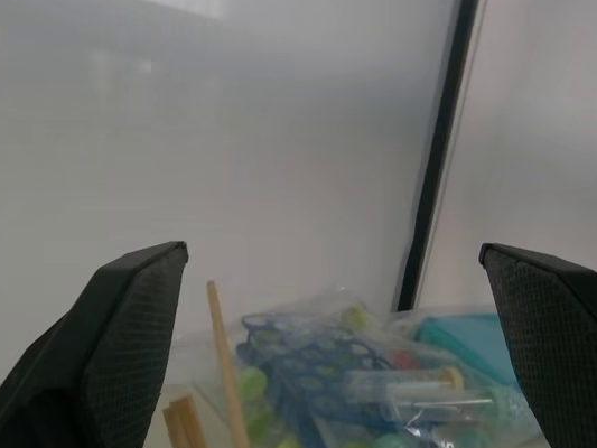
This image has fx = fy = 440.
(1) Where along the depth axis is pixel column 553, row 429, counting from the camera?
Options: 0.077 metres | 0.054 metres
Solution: 0.077 metres
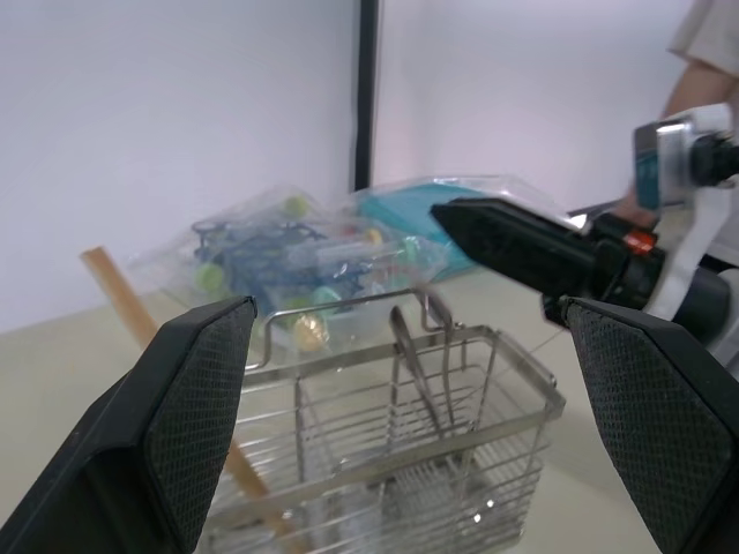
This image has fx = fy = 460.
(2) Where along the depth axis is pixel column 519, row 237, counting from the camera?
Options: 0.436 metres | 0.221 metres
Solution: 0.221 metres
